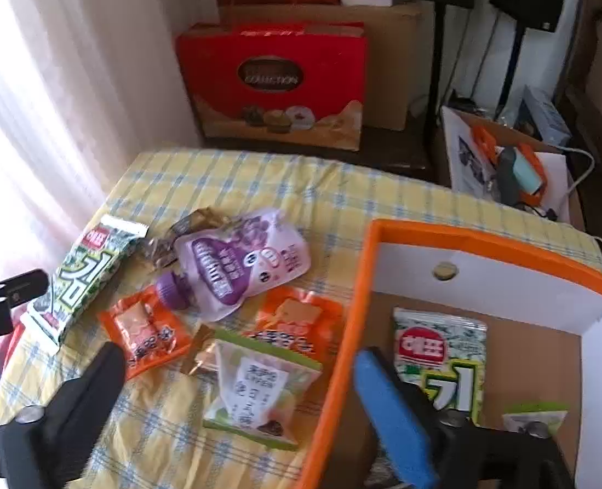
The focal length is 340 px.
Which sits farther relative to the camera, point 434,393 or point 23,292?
point 434,393

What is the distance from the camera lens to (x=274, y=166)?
34.9 centimetres

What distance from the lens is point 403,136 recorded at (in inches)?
26.51

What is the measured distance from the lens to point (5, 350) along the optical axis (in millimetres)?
359

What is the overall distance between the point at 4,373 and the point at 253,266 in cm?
27.0

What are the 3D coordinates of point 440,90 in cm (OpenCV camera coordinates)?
(40.9, -43.0, 83.0)

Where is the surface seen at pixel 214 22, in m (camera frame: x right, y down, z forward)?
(-0.144, -0.425, 0.527)

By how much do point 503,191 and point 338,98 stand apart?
358 millimetres

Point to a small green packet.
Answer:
(531,414)

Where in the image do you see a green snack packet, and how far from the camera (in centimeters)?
[262, 392], 18.1 centimeters

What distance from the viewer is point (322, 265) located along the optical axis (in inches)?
11.08

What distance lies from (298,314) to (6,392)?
28.4cm

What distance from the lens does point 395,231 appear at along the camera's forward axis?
0.211 meters

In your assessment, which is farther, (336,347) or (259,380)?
(336,347)

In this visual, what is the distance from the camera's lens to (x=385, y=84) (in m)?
0.596

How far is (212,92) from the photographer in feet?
1.893

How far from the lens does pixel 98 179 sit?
359 millimetres

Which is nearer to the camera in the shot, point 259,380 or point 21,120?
point 259,380

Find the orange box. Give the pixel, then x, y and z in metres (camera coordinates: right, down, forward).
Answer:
(495, 242), at (0.136, -0.003, 0.207)

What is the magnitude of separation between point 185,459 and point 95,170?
33.7 cm
